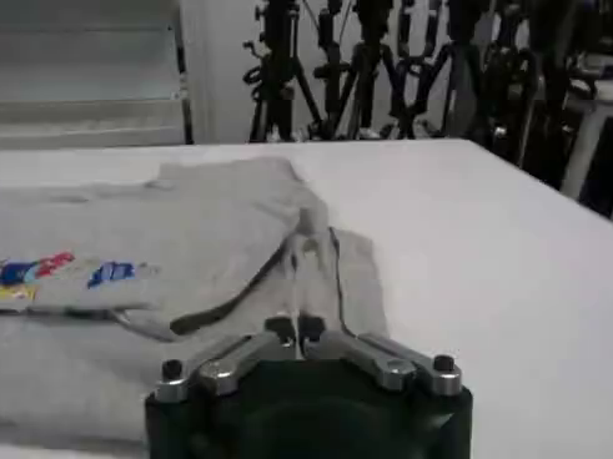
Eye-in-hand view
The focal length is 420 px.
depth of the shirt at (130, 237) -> ~0.38 m
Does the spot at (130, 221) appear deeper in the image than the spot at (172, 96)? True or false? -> False
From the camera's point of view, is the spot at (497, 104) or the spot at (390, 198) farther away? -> The spot at (497, 104)
